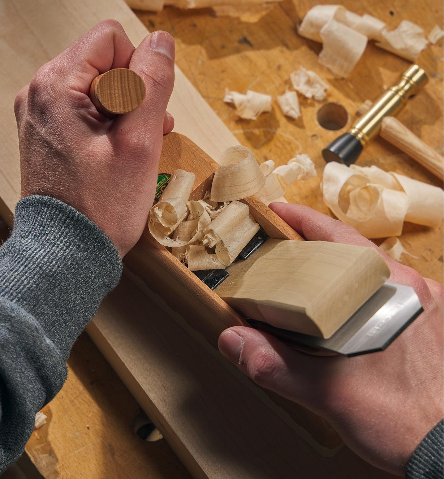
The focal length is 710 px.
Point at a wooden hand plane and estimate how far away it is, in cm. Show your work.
Pixel: (280, 279)
Endpoints: (146, 229), (404, 327)
Span in the image = √((404 - 146)² + (327 - 229)²) = 276 px
Real span ≈ 14.1 cm
Distance = focal length · real span / span in the image = 710 · 14.1 / 276 = 36.3 cm
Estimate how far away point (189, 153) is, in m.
0.429
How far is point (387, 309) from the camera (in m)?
0.335
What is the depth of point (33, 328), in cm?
35.5
